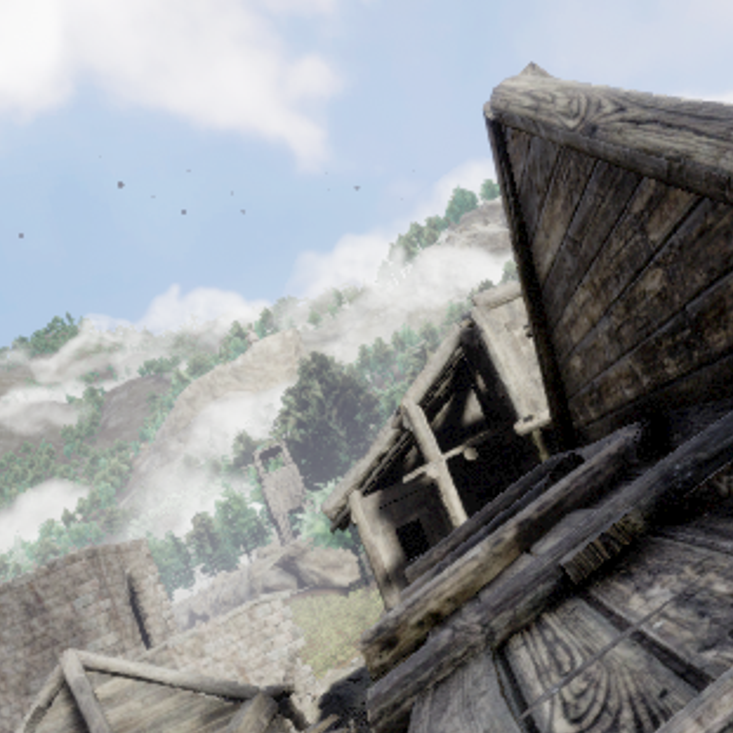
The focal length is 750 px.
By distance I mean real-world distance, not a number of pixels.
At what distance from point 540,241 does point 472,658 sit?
424 centimetres

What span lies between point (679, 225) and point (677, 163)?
0.46 m

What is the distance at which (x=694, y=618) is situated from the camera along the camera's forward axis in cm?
210

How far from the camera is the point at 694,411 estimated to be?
4.50m

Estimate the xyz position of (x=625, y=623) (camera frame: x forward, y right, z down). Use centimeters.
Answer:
(246, 88, 86)

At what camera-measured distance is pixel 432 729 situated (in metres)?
2.76

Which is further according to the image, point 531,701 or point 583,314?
point 583,314

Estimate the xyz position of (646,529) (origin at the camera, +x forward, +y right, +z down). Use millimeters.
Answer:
(3393, 1320, 759)

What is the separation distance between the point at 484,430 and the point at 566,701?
76.9 ft

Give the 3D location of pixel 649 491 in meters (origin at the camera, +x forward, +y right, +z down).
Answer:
(3.49, 1.37, 0.60)

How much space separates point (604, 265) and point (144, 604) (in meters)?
32.6

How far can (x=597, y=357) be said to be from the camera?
6464 millimetres

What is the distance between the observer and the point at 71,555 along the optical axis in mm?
30907

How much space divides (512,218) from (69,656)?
20.1 meters

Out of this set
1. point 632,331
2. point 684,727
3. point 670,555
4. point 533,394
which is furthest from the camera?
point 533,394

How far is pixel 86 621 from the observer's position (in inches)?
1199

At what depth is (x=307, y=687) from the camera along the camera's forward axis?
33263 mm

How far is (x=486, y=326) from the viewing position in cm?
1656

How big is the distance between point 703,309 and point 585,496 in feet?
6.10

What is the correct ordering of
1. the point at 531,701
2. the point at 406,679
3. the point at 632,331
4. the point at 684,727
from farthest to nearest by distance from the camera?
the point at 632,331
the point at 406,679
the point at 531,701
the point at 684,727

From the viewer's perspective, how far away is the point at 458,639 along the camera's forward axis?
11.3 ft

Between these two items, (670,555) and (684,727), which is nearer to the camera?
(684,727)

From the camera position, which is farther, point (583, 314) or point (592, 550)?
point (583, 314)
